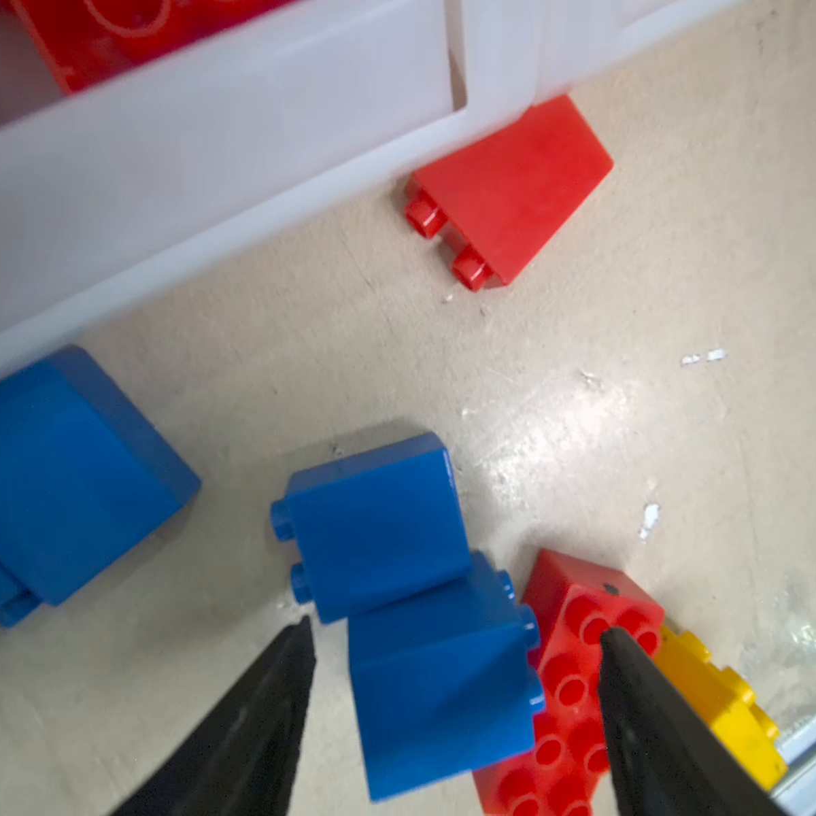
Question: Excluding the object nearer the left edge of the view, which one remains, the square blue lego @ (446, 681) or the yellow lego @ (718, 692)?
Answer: The yellow lego

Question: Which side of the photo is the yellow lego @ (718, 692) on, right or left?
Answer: Right

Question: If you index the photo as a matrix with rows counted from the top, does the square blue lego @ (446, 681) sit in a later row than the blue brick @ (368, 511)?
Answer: Yes

